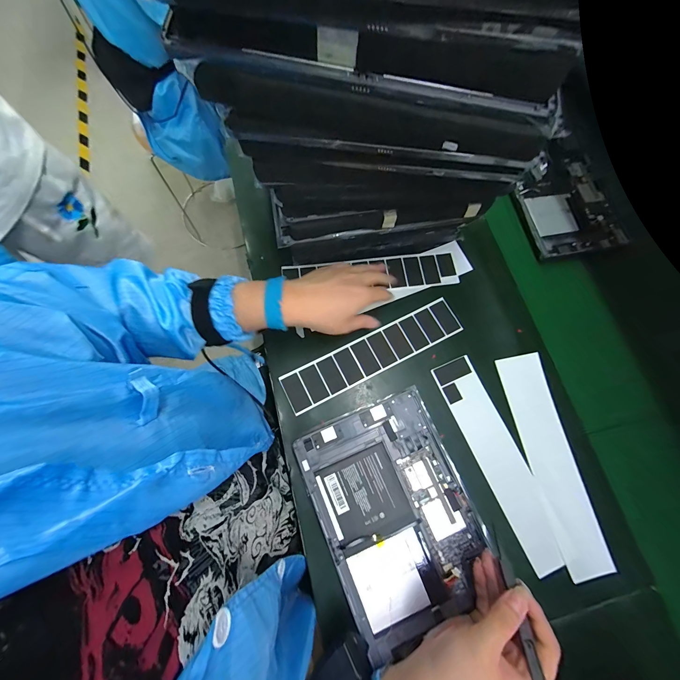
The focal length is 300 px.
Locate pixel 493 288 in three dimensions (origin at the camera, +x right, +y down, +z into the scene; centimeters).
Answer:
(23.5, -7.8, 45.8)

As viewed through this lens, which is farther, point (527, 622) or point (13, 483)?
point (527, 622)

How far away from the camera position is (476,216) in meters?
0.373

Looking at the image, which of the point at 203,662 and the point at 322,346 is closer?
the point at 203,662

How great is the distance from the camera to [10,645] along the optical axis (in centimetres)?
12.2

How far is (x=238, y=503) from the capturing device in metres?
0.285

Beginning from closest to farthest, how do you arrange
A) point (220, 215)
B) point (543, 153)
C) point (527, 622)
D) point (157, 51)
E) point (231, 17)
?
point (231, 17)
point (543, 153)
point (527, 622)
point (157, 51)
point (220, 215)

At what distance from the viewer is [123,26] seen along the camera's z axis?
64.3 centimetres

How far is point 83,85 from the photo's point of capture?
1.479 metres

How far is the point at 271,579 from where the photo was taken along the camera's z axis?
0.285 m

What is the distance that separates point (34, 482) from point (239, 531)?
0.631 ft

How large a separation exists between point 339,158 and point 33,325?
0.251m

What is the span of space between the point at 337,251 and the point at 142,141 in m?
0.887

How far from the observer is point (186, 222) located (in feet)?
4.402

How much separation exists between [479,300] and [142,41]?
35.60 inches

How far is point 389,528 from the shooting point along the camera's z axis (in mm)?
344

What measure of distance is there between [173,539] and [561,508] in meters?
0.432

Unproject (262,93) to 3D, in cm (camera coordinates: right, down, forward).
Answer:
(-5.2, -16.6, 20.2)

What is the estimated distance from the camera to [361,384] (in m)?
0.414

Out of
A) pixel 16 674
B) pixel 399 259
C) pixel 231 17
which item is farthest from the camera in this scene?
pixel 399 259

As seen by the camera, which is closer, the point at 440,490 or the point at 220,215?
the point at 440,490

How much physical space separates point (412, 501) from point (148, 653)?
10.57 inches

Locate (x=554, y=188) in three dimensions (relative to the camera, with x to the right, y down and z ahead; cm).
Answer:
(36.2, -25.5, 50.6)
